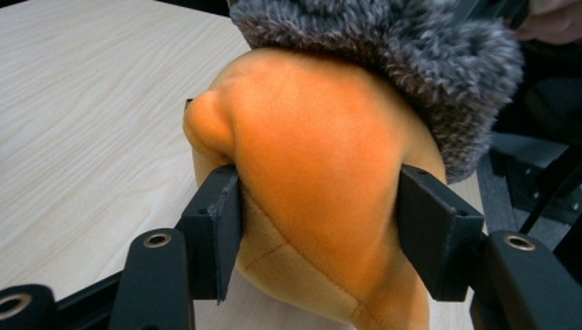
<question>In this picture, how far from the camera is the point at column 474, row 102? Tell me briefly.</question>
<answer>Estimated at 3.9 in.</answer>
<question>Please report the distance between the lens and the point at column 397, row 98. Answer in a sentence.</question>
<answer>That's 4.0 in.</answer>
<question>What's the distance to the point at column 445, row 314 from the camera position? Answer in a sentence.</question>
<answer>It's about 6.8 in away.</answer>
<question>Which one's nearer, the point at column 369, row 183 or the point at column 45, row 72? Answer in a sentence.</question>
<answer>It's the point at column 369, row 183.</answer>
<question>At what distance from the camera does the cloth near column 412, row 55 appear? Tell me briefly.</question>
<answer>Close to 3.9 in.</answer>
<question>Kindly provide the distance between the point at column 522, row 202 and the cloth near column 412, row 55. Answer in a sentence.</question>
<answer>I get 53.7 in.</answer>
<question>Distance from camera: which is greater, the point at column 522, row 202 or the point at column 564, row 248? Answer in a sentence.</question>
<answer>That would be the point at column 522, row 202.</answer>
